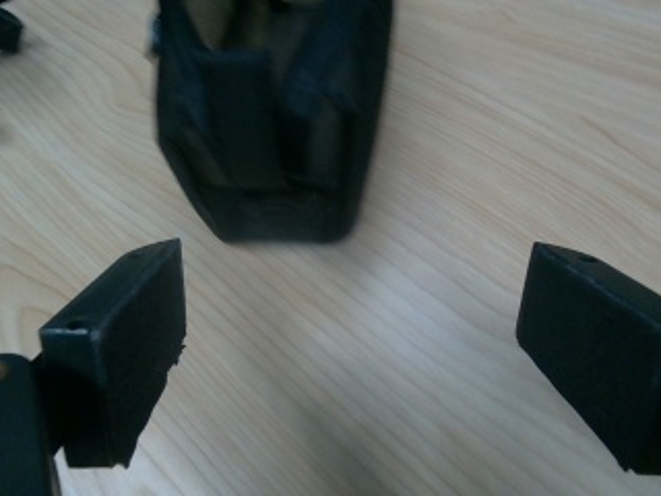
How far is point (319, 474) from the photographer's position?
0.128 meters

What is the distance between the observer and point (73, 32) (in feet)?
0.976

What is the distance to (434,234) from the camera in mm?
175

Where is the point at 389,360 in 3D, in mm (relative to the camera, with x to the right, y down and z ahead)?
(19, 37, 147)

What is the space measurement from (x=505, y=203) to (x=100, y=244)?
16.7cm

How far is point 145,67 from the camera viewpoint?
0.861 ft

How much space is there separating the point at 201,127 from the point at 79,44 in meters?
0.234

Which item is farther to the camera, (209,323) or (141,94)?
(141,94)

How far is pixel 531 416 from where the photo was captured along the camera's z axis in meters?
0.134

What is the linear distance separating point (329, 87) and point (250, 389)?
9.5cm

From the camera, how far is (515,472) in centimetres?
12.6

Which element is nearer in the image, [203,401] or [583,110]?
[203,401]

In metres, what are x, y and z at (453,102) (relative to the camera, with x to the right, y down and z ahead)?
(0.059, -0.070, 0.219)

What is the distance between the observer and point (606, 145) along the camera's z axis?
0.195 m

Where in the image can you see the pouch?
(273, 114)

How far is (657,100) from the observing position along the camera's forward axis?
0.686 feet

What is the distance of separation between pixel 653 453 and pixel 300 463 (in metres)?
0.089

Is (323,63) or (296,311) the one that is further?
(296,311)
